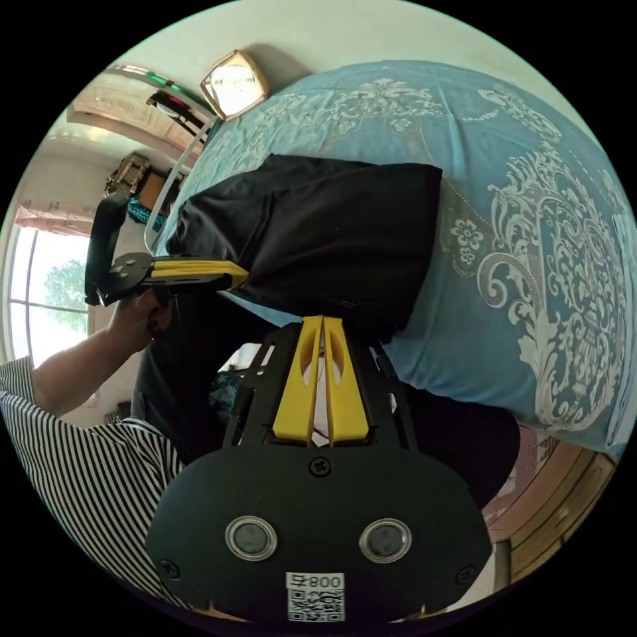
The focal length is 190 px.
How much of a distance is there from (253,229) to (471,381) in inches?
19.92

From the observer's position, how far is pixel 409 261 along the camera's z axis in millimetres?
239

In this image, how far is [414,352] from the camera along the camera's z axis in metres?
0.254

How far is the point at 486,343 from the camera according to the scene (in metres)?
0.199

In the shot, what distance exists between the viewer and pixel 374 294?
0.833 feet

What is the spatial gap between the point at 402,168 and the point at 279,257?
0.269 m

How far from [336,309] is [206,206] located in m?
0.582

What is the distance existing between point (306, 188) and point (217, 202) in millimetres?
344

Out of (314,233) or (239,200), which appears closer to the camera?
(314,233)

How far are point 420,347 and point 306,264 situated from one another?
0.223 metres

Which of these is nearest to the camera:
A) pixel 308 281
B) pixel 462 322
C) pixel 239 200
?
pixel 462 322

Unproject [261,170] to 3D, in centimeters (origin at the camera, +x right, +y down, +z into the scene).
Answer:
(-16.7, -45.4, 40.8)

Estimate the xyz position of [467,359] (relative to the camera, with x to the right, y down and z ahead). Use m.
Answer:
(0.207, 0.042, 0.213)

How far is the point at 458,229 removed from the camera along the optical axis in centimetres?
21.9

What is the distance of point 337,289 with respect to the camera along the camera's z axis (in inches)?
11.00

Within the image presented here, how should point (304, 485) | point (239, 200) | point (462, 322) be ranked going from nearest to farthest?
1. point (304, 485)
2. point (462, 322)
3. point (239, 200)

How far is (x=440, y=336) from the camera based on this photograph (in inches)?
9.11

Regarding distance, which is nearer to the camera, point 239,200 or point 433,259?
point 433,259

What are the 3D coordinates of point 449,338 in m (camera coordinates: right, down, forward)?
(0.181, 0.013, 0.225)

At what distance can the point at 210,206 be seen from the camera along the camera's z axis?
1.542 ft

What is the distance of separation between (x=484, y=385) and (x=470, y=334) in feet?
0.254

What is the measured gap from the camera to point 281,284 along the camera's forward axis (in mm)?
328

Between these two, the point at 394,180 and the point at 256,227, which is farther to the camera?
the point at 256,227
